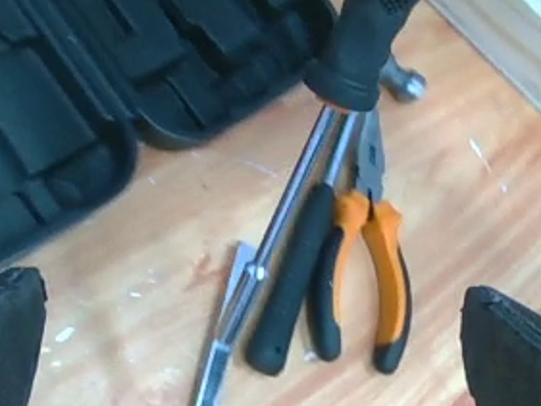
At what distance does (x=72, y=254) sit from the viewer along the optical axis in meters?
0.347

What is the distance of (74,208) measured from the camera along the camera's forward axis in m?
0.322

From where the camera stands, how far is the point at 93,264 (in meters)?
0.350

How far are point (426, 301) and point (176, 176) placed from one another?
0.162m

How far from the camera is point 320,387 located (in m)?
0.384

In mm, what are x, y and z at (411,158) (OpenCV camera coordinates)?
(86, -27, 463)

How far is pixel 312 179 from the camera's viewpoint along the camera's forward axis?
1.370 feet

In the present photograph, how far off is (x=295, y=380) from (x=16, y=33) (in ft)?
0.703

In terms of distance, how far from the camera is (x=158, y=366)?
349 mm

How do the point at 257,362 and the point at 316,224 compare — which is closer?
the point at 257,362

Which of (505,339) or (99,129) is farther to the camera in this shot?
(99,129)

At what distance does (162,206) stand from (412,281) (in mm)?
153

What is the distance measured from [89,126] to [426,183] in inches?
8.38

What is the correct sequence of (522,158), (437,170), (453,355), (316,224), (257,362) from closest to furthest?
(257,362) < (316,224) < (453,355) < (437,170) < (522,158)

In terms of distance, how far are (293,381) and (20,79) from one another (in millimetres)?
197

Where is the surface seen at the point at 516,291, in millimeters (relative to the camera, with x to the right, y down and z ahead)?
(152, 55, 468)

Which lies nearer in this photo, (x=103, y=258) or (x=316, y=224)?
(x=103, y=258)

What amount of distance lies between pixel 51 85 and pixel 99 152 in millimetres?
39

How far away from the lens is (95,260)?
351mm

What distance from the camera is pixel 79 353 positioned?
33.4 centimetres

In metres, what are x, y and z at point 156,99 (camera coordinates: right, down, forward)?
(-0.058, -0.053, 0.385)

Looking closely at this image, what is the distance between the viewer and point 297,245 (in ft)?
1.280

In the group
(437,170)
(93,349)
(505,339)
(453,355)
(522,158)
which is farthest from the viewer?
(522,158)
